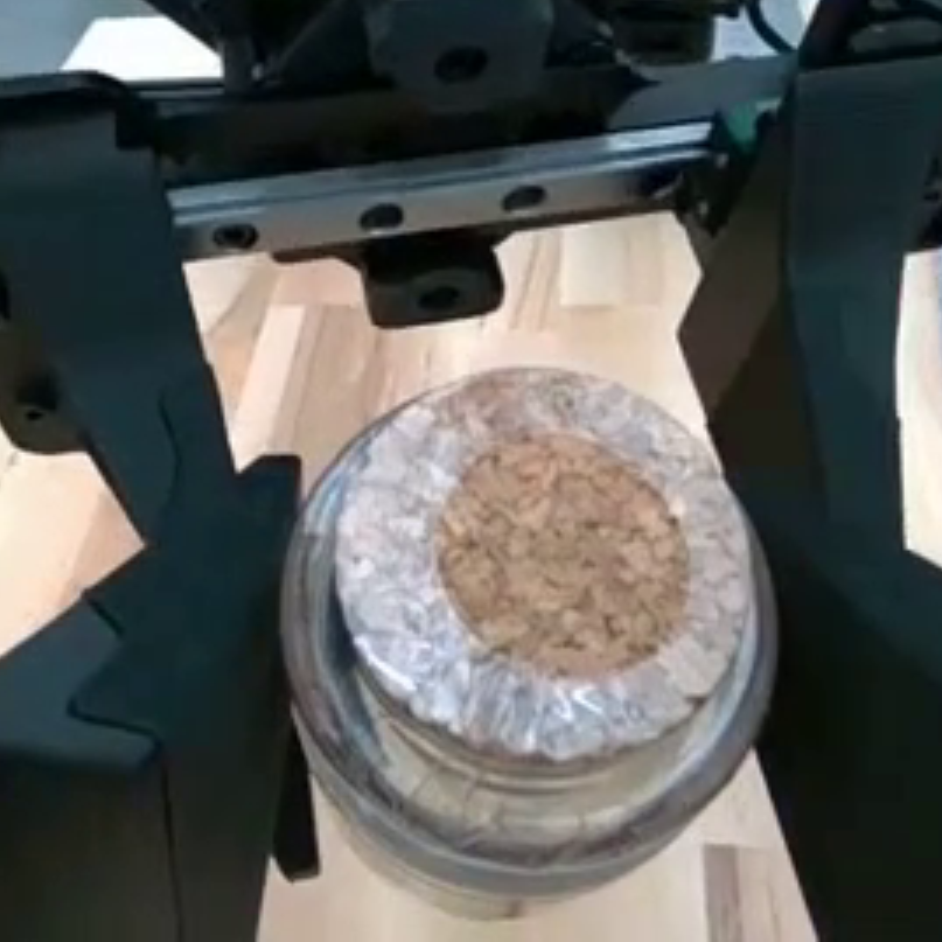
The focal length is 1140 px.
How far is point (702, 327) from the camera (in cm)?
16.4
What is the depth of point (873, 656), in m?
0.07
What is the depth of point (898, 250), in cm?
13.7
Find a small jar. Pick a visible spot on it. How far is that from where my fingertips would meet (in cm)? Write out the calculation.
Where the fingertips would meet: pixel (521, 515), depth ≈ 10.9 cm
Small jar: pixel (527, 579), depth ≈ 8.0 cm
Forward = object depth - fingertip depth = 8.0 - 10.9 = -2.9 cm
Right of the fingertips ≈ -0.2 cm
Down from the fingertips ≈ 0.0 cm
Total distance = √(forward² + right² + down²) = √((-2.9)² + (-0.2)² + 0.0²) = 2.9 cm
